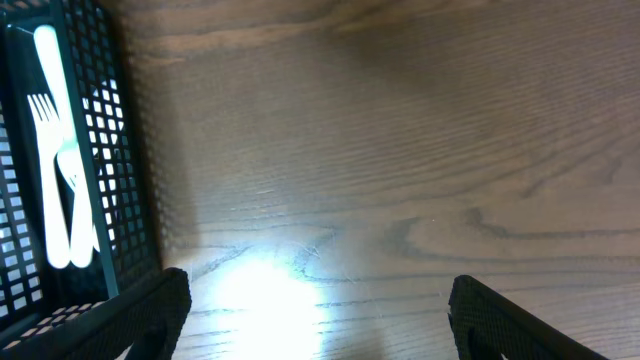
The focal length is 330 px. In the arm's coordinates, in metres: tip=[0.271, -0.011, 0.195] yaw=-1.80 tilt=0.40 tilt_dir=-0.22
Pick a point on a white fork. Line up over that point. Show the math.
White fork: pixel (45, 118)
Spot straight below the gripper: (319, 210)
Offset right in the image ≈ -0.246 m
Offset up in the image ≈ 0.083 m
Image right, in the arm's axes = (cos(yaw), sin(yaw)) = (cos(-1.80), sin(-1.80)) = (-0.227, -0.974)
Image up, in the arm's axes = (-sin(yaw), cos(yaw)) = (0.974, -0.227)
Move = offset right · image right + offset up · image up = -0.246 · (-0.227, -0.974) + 0.083 · (0.974, -0.227) = (0.137, 0.221) m
New position = tip + move = (0.271, -0.011) + (0.137, 0.221) = (0.408, 0.210) m
Distance to move = √(0.137² + 0.221²) = 0.260 m
Lined up already (within 0.02 m)? 0.260 ≥ 0.02, so no
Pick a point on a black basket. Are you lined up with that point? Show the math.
Black basket: pixel (43, 290)
Spot straight below the gripper: (319, 210)
Offset right in the image ≈ -0.252 m
Offset up in the image ≈ -0.073 m
Image right, in the arm's axes = (cos(yaw), sin(yaw)) = (cos(-1.80), sin(-1.80)) = (-0.227, -0.974)
Image up, in the arm's axes = (-sin(yaw), cos(yaw)) = (0.974, -0.227)
Move = offset right · image right + offset up · image up = -0.252 · (-0.227, -0.974) + (-0.073) · (0.974, -0.227) = (-0.014, 0.262) m
New position = tip + move = (0.271, -0.011) + (-0.014, 0.262) = (0.257, 0.251) m
Distance to move = √((-0.014)² + 0.262²) = 0.262 m
Lined up (within 0.02 m)? 0.262 ≥ 0.02, so no
